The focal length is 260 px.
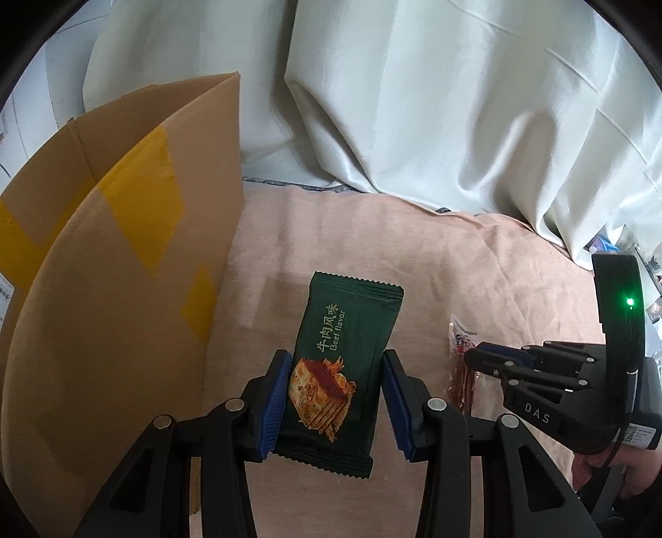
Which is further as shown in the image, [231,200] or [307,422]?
[231,200]

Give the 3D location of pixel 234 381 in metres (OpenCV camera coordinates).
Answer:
(-0.077, 0.075, 0.181)

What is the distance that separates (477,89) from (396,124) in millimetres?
125

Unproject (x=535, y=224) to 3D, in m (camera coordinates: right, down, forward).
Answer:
(0.352, -0.108, 0.331)

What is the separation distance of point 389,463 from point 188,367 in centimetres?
16.6

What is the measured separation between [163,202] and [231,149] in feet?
0.415

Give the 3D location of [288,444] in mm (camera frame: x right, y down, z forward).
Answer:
(-18, 65, 90)

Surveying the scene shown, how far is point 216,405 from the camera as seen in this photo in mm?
168

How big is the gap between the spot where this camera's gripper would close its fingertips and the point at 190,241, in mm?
115

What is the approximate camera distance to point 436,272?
0.269 metres

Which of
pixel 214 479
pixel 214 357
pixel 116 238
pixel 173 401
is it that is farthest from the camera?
pixel 214 357

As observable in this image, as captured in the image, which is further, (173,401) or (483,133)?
(483,133)

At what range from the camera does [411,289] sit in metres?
0.251

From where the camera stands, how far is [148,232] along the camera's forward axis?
0.096 metres

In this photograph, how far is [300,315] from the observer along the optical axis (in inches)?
8.69

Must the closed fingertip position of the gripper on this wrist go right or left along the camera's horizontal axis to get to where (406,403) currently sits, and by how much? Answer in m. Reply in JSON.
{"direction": "right", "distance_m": 0.025}

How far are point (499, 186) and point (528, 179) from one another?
0.054m

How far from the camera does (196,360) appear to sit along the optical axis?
0.546ft

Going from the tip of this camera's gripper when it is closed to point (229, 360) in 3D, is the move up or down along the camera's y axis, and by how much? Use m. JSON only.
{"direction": "down", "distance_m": 0.025}

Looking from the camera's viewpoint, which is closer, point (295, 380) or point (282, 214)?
point (295, 380)

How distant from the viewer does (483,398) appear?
19.6cm

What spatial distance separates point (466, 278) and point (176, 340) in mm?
291

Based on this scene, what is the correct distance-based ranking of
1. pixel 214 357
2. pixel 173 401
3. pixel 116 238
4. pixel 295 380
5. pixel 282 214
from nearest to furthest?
pixel 116 238 < pixel 295 380 < pixel 173 401 < pixel 214 357 < pixel 282 214

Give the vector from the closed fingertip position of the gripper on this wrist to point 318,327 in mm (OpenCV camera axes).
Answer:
(-6, -16, -16)

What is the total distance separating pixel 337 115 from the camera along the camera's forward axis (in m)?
0.232

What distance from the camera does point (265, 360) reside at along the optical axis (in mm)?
195
